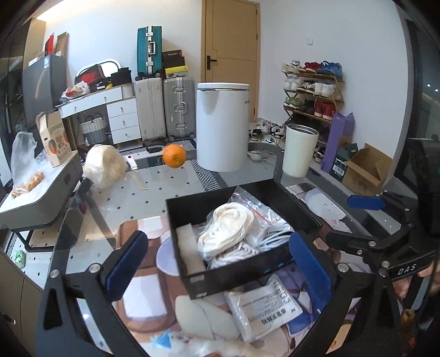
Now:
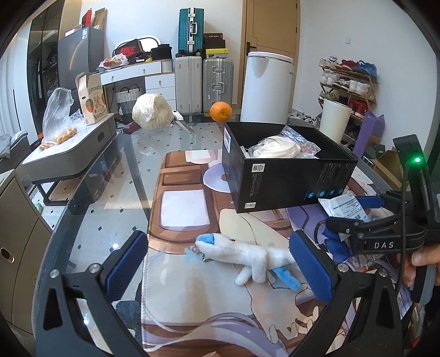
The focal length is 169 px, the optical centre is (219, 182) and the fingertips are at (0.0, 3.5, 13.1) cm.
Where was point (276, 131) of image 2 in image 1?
[226, 197]
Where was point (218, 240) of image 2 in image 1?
[174, 345]
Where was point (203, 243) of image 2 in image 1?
[162, 347]
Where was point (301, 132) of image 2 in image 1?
[255, 192]
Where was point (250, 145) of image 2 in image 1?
[198, 222]
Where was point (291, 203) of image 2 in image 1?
[246, 282]
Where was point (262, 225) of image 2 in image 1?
[217, 310]
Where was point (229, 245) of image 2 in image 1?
[184, 348]
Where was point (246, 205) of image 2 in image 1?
[197, 295]
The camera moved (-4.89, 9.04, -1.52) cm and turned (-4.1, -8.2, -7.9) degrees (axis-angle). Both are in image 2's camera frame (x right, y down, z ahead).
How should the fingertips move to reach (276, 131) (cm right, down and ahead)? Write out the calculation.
Same point in image 1: (226, 197)
Lens distortion: small
With the camera's turn undone = (226, 197) rotated by (4.1, 8.2, 7.9) degrees = (249, 188)
Shift in y = 188 - 131 = 57 px
Pixels from centre = 188 - 182 = 6 px
Depth = (focal length * move down - pixels from centre * move ahead) / shift = (169 * 9.04 - 6 * (-1.52)) / 57 = (1527.76 - (-9.12)) / 57 = 1536.88 / 57 = 27.0 cm
Right of the camera ~ 9.8 cm
Down from the camera ~ -8.8 cm
Offset = (right, down, depth) - fingertips = (9.8, -8.8, 27.0) - (0.0, 3.5, 13.1) = (9.8, -12.3, 13.9) cm
If I closed now, would that point be between the fingertips? no
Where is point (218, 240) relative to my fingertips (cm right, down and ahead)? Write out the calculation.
Same point in image 1: (174, 345)
Lens distortion: too large to triangulate
Depth by eye ~ 12.6 cm
Right of the camera ~ -0.1 cm
Down from the camera ~ 4.5 cm
Offset = (right, down, depth) - fingertips = (-0.1, 4.5, 12.6) - (0.0, 3.5, 13.1) = (-0.1, 1.0, -0.5) cm
If I closed now, would that point be between the fingertips? yes
